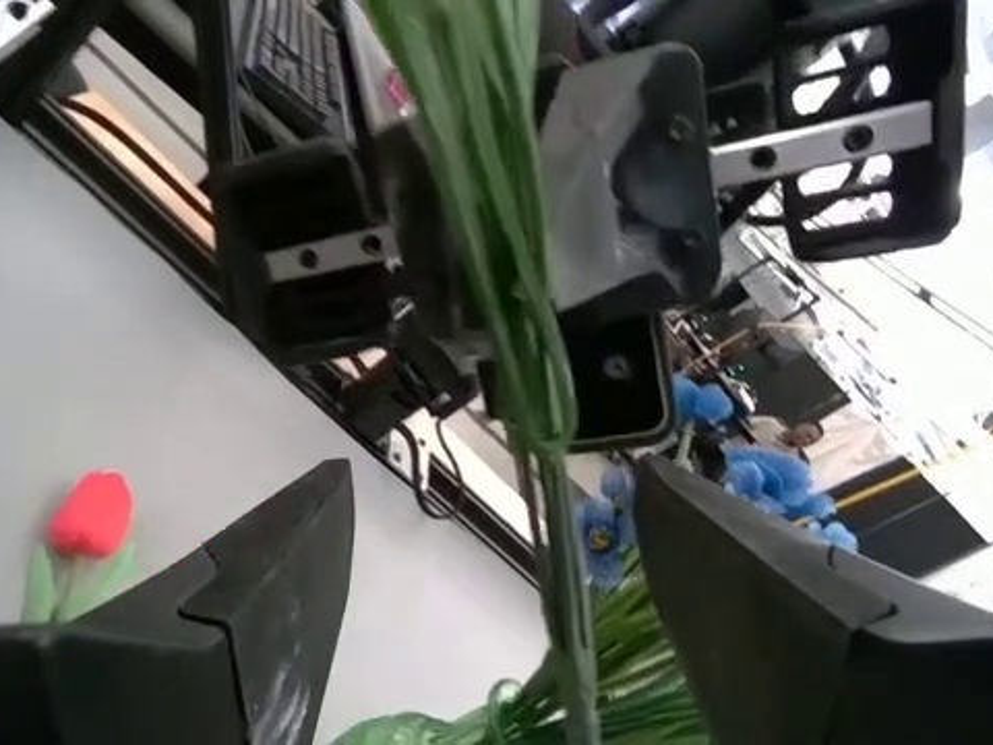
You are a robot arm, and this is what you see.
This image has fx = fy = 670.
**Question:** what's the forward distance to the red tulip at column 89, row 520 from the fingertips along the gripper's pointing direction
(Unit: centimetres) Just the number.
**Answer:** 18.5

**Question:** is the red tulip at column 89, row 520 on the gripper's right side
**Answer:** no

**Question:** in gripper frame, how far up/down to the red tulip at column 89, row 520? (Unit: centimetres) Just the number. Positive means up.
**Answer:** -12.5

